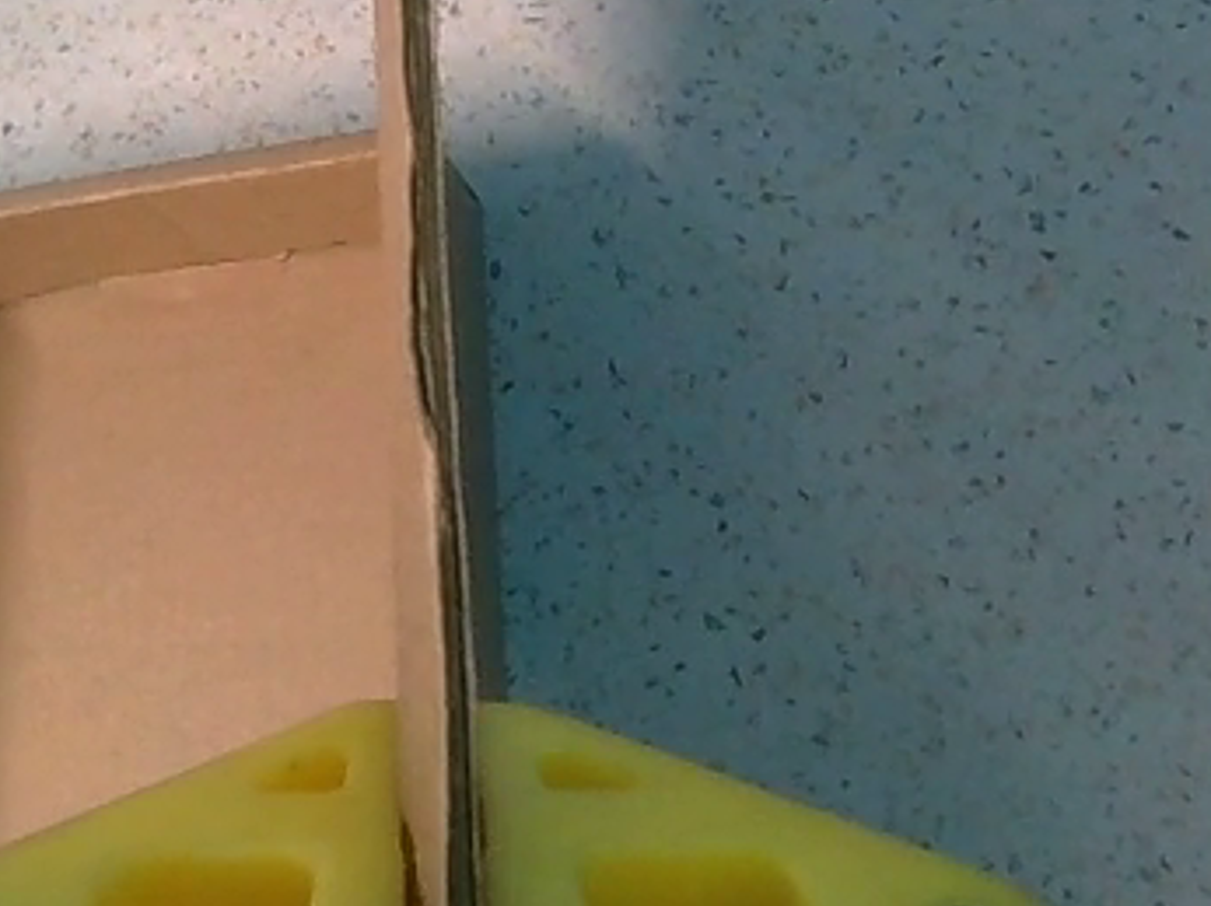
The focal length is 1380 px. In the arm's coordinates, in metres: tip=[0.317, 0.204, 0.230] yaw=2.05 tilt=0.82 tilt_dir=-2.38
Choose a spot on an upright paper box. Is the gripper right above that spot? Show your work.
Upright paper box: at (155, 529)
Where the gripper would land: (734, 734)
Offset right in the picture ≈ -0.139 m
Offset up in the picture ≈ 0.050 m
Picture right, in the arm's axes = (cos(yaw), sin(yaw)) = (cos(2.05), sin(2.05)) = (-0.461, 0.887)
Picture up, in the arm's axes = (-sin(yaw), cos(yaw)) = (-0.887, -0.461)
Move = offset right * picture right + offset up * picture up = -0.139 * (-0.461, 0.887) + 0.050 * (-0.887, -0.461) = (0.020, -0.146) m
New position = tip + move = (0.317, 0.204) + (0.020, -0.146) = (0.337, 0.058) m
Length of the move = sqrt(0.020^2 + (-0.146)^2) = 0.147 m
Lined up (within 0.02 m)? 0.147 >= 0.02, so no
